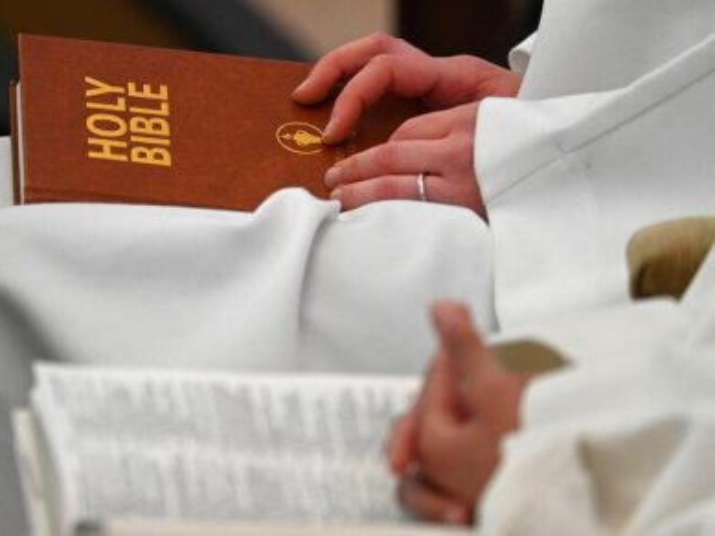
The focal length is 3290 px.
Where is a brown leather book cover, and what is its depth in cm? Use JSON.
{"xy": [170, 127], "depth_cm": 165.7}
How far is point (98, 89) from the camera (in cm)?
166.9
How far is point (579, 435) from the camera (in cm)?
129.8
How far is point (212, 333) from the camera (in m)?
1.509
